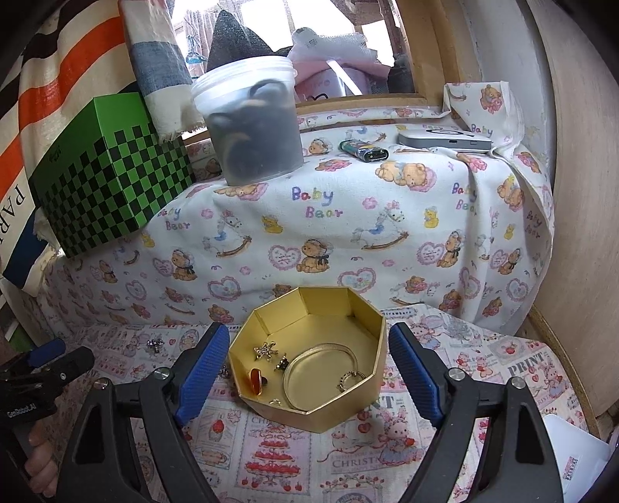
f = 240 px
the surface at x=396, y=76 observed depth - 27.0 cm
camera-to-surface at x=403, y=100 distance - 24.4 cm
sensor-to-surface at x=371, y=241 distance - 18.7 cm
